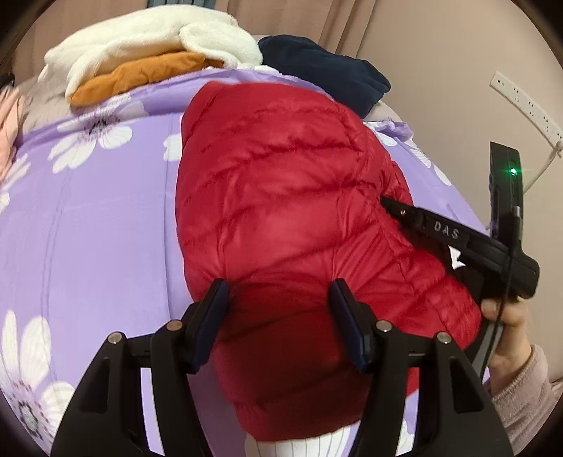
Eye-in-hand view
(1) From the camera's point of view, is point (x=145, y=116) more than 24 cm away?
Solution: yes
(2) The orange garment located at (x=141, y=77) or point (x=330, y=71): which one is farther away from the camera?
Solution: Point (x=330, y=71) is farther.
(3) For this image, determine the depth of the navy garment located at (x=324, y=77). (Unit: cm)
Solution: I'd say 36.8 cm.
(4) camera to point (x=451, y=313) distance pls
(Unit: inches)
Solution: Depth: 4.1 in.
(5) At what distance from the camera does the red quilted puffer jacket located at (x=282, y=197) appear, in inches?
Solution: Around 4.5 in.
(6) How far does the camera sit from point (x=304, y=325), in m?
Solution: Roughly 0.095 m.
